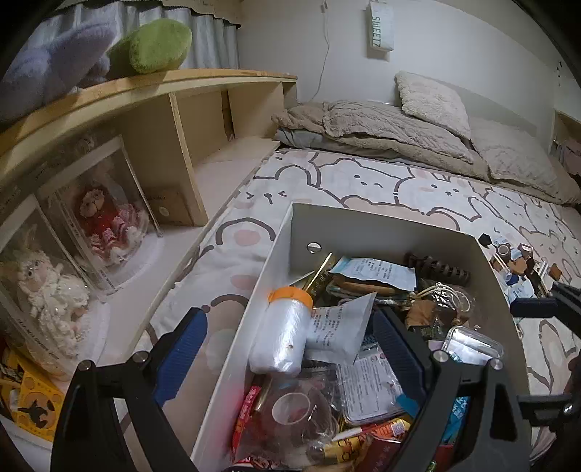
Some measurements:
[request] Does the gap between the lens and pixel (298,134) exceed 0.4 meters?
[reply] Yep
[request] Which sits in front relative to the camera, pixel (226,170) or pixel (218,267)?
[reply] pixel (218,267)
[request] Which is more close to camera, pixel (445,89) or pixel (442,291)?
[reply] pixel (442,291)
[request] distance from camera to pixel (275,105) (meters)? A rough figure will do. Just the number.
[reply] 0.81
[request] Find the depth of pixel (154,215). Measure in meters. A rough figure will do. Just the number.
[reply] 0.38
